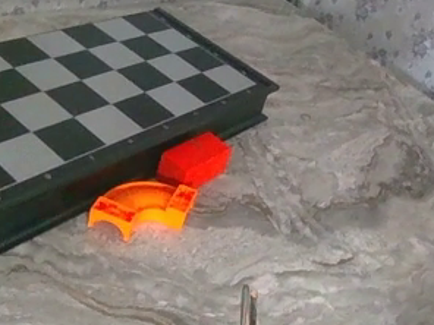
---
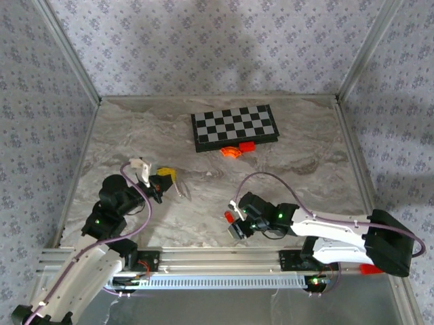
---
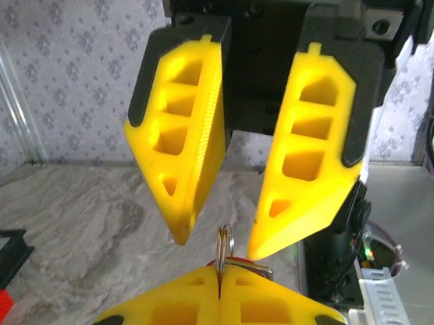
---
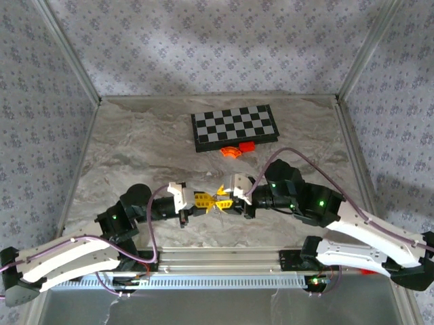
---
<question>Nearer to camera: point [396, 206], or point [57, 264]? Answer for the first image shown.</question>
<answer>That's point [57, 264].</answer>
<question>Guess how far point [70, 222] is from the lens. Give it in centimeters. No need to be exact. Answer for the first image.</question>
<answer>Somewhere near 43 cm.</answer>
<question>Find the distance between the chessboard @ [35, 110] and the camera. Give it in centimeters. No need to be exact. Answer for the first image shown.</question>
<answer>Its depth is about 46 cm.</answer>
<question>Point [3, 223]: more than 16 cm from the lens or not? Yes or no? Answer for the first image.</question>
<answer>Yes</answer>
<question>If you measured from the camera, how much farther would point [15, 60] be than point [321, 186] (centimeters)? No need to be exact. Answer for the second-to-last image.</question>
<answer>The gap is 68 cm.</answer>
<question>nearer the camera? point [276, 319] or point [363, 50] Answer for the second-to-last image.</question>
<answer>The closer one is point [276, 319].</answer>
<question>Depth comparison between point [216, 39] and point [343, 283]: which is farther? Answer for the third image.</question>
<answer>Point [343, 283] is the farther one.</answer>
